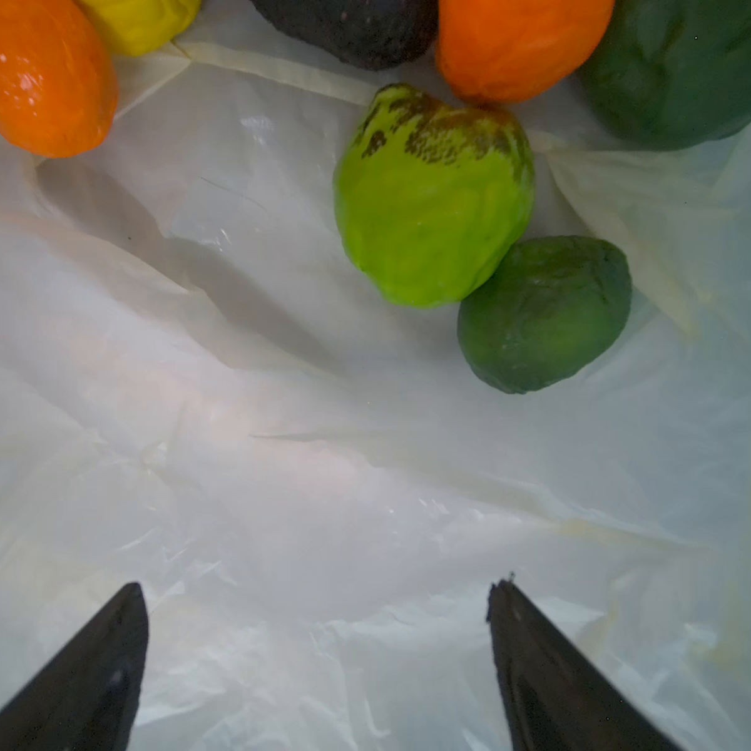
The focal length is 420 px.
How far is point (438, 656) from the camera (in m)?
0.28
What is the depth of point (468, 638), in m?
0.28
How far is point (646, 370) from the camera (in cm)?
23.0
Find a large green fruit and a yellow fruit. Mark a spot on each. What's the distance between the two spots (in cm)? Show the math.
Large green fruit: pixel (435, 168), depth ~ 13.3 cm
Yellow fruit: pixel (139, 24), depth ~ 15.2 cm
Offset across the image ~ 11.6 cm
Depth offset = 15.2 - 13.3 = 1.9 cm
Distance = sqrt(offset across the image**2 + depth offset**2) = sqrt(11.6**2 + 1.9**2) = 11.8 cm
